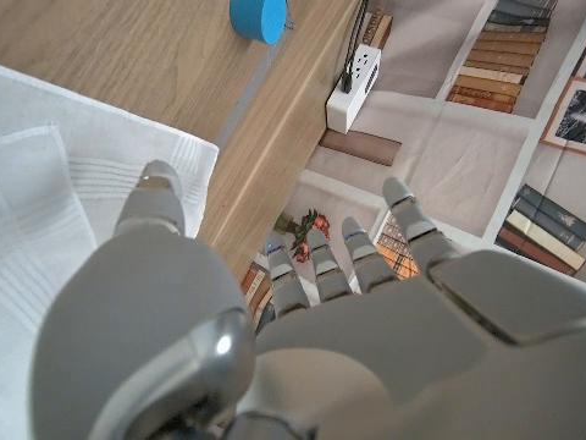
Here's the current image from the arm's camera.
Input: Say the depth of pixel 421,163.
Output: about 49.6 centimeters
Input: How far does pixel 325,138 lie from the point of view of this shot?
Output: about 56.7 centimeters
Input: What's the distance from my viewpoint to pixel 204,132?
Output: about 26.9 centimeters
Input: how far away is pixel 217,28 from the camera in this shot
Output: about 23.1 centimeters
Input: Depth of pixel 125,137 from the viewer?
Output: about 19.6 centimeters
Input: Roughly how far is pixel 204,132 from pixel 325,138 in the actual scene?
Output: about 34.4 centimeters
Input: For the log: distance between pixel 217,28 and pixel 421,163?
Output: about 39.8 centimeters
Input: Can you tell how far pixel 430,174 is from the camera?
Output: about 48.8 centimeters
